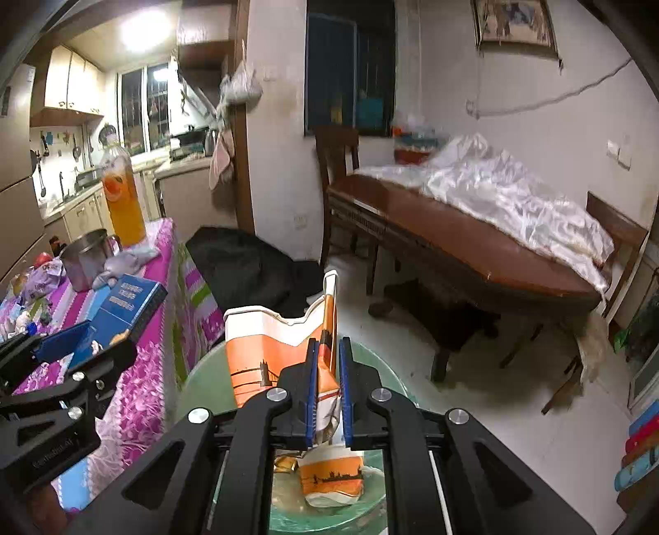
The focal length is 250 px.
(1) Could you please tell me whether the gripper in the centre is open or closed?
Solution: Partly open, holding something
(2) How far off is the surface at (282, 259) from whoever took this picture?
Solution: Approx. 62.3in
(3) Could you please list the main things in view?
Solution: Gripper arms, orange-and-white crumpled item, green bin, wooden table, chairs, plastic sheet, patterned cloth, bottle, metal pot, blue box, framed picture, windows, kitchen cabinets
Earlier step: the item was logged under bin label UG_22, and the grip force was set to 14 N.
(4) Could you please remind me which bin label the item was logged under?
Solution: The item was logged under bin label UG_22.
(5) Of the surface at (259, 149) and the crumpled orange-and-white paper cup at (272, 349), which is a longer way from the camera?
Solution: The surface at (259, 149)
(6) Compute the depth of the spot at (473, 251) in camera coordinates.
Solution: Approx. 18.3in
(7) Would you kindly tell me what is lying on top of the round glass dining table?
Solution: The dining table is actually brown wood with straight edges rather than round glass, and a crumpled clear plastic sheet is lying on it.
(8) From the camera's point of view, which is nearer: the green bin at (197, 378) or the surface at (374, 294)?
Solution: The green bin at (197, 378)
